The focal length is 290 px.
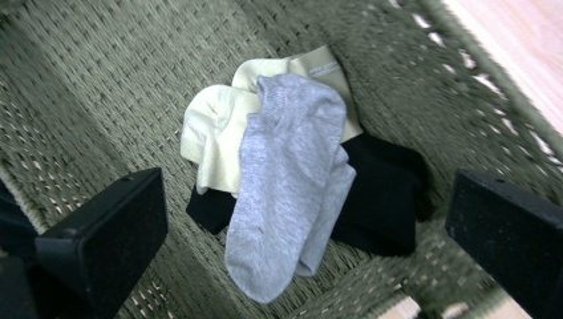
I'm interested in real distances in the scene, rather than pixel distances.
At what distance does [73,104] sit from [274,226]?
0.23 metres

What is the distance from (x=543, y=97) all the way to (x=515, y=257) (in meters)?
0.24

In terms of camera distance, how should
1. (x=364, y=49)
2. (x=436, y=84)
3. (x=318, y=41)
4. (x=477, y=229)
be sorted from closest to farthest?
1. (x=477, y=229)
2. (x=436, y=84)
3. (x=364, y=49)
4. (x=318, y=41)

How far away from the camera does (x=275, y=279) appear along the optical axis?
174 mm

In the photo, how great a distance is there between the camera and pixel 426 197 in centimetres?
23.1

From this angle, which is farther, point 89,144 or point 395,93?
point 89,144

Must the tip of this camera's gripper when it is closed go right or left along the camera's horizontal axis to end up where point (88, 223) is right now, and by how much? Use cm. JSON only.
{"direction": "left", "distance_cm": 4.8}

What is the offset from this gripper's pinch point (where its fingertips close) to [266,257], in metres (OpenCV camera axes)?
(-0.018, 0.055, 0.068)

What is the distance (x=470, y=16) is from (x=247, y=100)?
0.20 m

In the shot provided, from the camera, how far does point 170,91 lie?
257mm

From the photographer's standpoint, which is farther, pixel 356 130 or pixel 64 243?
pixel 356 130

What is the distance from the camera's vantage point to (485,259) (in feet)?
0.26

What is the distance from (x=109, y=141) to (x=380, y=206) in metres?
0.24

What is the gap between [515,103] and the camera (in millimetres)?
122

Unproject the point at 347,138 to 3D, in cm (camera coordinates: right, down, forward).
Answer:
(5.1, -1.6, 22.3)

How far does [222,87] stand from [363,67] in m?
0.12

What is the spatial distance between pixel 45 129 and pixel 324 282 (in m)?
0.29

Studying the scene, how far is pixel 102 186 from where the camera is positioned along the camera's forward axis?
261 millimetres

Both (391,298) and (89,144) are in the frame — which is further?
(89,144)

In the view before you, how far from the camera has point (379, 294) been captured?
18.4 cm

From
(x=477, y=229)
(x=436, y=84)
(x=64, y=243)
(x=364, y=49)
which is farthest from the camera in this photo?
(x=364, y=49)

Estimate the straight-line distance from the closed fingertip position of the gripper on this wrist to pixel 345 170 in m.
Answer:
0.11

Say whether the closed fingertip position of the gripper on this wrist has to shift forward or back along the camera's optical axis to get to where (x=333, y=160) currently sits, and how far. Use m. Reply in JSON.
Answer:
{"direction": "forward", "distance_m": 0.089}

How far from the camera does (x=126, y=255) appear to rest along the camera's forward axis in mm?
69

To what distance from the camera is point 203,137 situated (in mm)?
226

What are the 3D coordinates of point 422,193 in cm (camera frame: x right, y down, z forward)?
(11.3, 2.7, 23.0)

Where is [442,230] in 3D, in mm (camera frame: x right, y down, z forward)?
(110, 49, 196)
